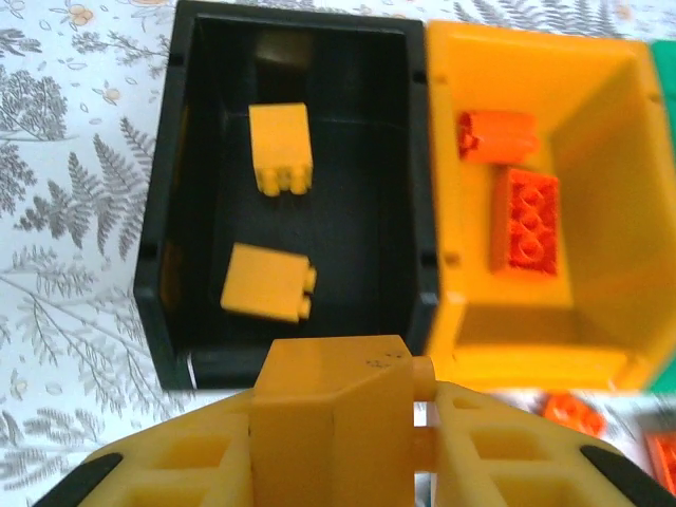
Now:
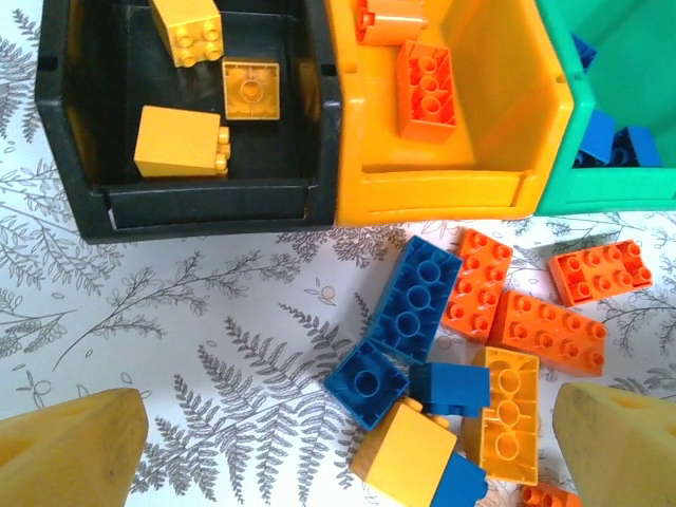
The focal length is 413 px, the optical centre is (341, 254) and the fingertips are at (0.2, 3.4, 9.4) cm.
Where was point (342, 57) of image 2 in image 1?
[444, 239]
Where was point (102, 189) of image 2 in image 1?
[187, 354]
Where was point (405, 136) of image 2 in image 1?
[498, 276]
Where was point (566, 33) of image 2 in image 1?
out of view
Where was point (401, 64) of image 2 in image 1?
[502, 192]
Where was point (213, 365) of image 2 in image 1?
out of view
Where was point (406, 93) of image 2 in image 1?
[504, 229]
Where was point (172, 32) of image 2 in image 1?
[261, 171]
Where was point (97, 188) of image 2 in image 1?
[183, 353]
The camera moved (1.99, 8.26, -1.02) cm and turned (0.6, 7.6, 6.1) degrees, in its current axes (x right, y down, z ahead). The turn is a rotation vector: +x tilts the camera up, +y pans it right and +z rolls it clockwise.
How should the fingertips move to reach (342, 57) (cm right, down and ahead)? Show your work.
Same point in image 1: (444, 239)
Lens distortion: small
Without the rotation = (444, 239) rotated by (-0.6, -7.6, -6.1) degrees = (386, 236)
Parallax in y = 236 - 57 = 179 px
Pixels from centre = 236 - 254 = -18 px
Depth = (focal length · move down - pixels from centre · move ahead) / parallax = (413 · 8.26 - (-18) · (-1.02)) / 179 = (3411.38 - 18.36) / 179 = 3393.02 / 179 = 19.0 cm
Right of the camera = (x - centre x) · depth / focal length = (342 - 341) · 19.0 / 413 = 0.0 cm
Down from the camera = (y - centre y) · depth / focal length = (57 - 254) · 19.0 / 413 = -9.1 cm
Offset = (right, down, depth) - fingertips = (0.0, -9.1, 19.0) - (0.2, 3.4, 9.4) = (-0.2, -12.5, 9.6) cm
Between the fingers? no
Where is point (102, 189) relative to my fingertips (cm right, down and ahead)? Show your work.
Same point in image 1: (187, 354)
Lens distortion: small
Without the rotation = (187, 354) rotated by (-0.6, -7.6, -6.1) degrees = (133, 385)
Parallax in y = 385 - 189 = 196 px
Pixels from centre = 385 - 254 = 131 px
Depth = (focal length · move down - pixels from centre · move ahead) / parallax = (413 · 8.26 - 131 · (-1.02)) / 196 = (3411.38 - (-133.62)) / 196 = 3545 / 196 = 18.1 cm
Right of the camera = (x - centre x) · depth / focal length = (102 - 341) · 18.1 / 413 = -10.5 cm
Down from the camera = (y - centre y) · depth / focal length = (189 - 254) · 18.1 / 413 = -2.8 cm
Offset = (right, down, depth) - fingertips = (-10.5, -2.8, 18.1) - (0.2, 3.4, 9.4) = (-10.7, -6.2, 8.7) cm
Between the fingers? no
